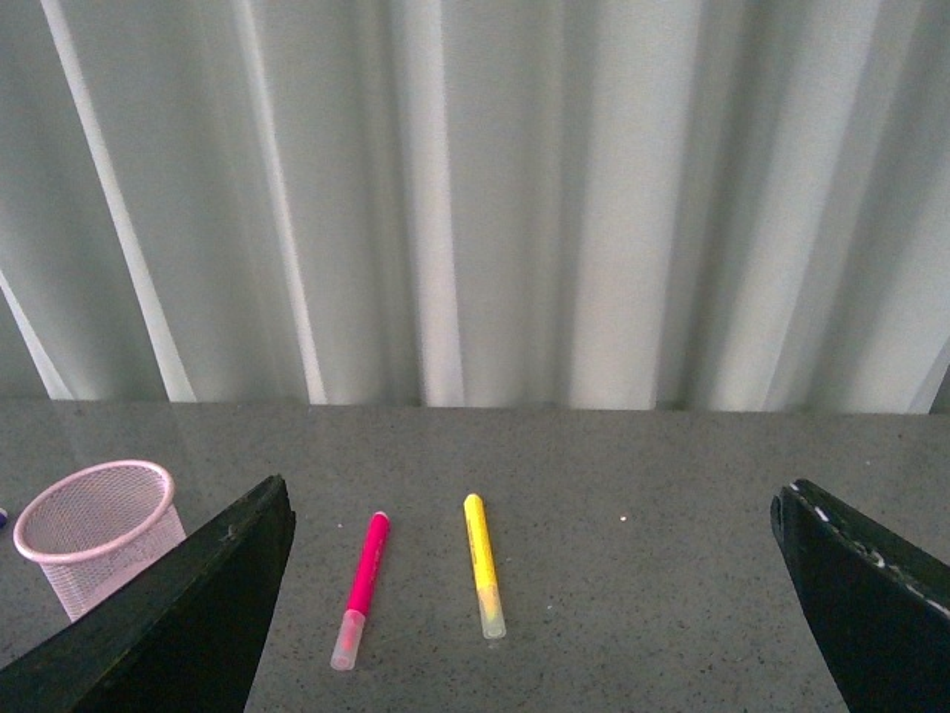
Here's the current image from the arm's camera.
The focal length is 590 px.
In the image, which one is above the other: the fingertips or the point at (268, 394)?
the point at (268, 394)
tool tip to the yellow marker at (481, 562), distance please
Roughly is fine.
around 37 cm
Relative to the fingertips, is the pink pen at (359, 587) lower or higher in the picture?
lower
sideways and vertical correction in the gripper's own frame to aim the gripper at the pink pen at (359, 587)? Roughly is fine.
9 cm left and 29 cm down
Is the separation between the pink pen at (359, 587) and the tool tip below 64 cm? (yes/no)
yes
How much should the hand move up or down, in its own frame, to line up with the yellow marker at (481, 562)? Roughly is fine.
28 cm down
